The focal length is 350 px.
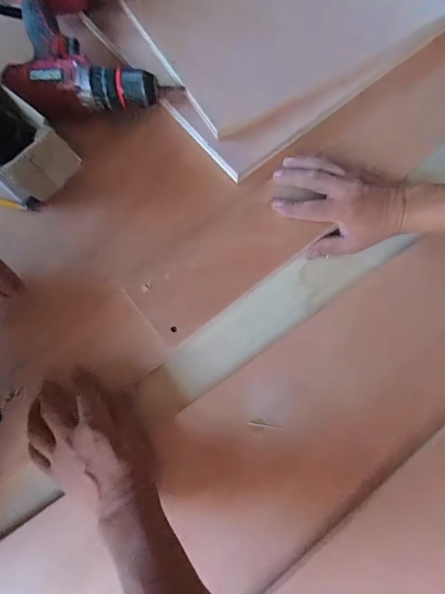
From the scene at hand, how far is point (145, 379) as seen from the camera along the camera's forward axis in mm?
416

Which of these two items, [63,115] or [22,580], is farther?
[63,115]

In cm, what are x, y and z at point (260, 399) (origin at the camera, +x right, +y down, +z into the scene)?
(4.7, 12.7, 40.2)

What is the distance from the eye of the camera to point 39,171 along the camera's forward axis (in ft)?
1.379

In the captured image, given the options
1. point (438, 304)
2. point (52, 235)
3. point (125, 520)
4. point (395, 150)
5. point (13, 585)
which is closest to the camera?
point (125, 520)

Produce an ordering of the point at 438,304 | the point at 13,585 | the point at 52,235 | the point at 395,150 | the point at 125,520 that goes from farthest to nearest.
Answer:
the point at 395,150 > the point at 438,304 > the point at 52,235 > the point at 13,585 > the point at 125,520

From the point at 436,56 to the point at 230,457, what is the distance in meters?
0.689

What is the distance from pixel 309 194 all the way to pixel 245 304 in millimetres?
163

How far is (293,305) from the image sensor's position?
1.563 ft

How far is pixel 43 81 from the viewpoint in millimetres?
485

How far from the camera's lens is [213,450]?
1.264 feet

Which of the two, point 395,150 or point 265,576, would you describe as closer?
point 265,576

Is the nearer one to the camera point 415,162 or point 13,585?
point 13,585

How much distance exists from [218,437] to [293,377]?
0.114 meters

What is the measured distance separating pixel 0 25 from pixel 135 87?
0.293 metres

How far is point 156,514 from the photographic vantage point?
0.315m

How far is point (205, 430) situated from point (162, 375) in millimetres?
85

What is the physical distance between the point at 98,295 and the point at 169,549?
0.955 feet

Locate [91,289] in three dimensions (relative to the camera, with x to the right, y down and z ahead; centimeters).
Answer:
(-16.2, -0.4, 44.4)

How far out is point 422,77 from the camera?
2.019ft

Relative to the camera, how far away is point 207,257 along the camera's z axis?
46.1 centimetres

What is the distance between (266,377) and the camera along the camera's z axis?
40.7cm

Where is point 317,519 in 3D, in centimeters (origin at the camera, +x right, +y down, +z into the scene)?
(10.9, 25.6, 36.1)
